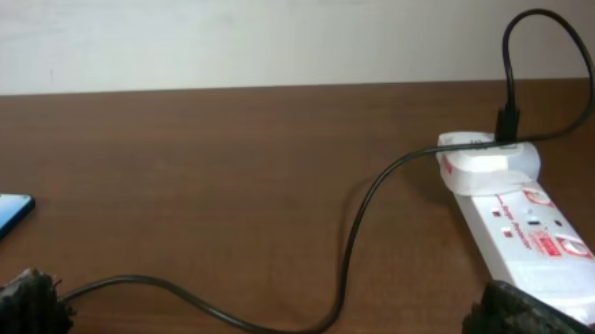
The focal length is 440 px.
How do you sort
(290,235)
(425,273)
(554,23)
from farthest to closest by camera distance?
1. (554,23)
2. (290,235)
3. (425,273)

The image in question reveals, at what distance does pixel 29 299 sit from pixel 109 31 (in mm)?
569

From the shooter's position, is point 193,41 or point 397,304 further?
point 193,41

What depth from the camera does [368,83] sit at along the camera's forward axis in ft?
2.027

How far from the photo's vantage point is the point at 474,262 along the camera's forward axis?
13.13 inches

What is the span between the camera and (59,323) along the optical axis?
0.095 meters

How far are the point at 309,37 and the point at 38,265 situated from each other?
0.412 meters

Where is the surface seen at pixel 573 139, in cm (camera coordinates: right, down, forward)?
(29.1, -3.0, 48.0)

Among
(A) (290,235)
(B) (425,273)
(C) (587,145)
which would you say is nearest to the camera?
(B) (425,273)

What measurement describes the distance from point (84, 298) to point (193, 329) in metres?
0.087

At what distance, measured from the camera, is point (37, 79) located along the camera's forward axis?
607 mm

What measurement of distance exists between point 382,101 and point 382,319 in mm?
335

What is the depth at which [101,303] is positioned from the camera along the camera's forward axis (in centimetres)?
30.4

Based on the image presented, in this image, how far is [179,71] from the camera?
0.605 metres

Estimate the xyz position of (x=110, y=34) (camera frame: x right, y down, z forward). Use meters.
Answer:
(-0.254, -0.180, 0.573)

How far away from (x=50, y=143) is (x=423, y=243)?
41.9cm

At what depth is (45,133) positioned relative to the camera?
0.515 meters

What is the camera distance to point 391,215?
38.0 centimetres

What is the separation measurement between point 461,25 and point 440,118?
5.75 inches

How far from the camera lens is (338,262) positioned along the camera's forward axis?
1.102 feet

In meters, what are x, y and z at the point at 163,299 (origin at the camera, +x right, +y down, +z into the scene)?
(-0.093, 0.092, 0.307)

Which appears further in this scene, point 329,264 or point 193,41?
point 193,41

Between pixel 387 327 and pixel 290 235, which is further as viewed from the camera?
pixel 290 235
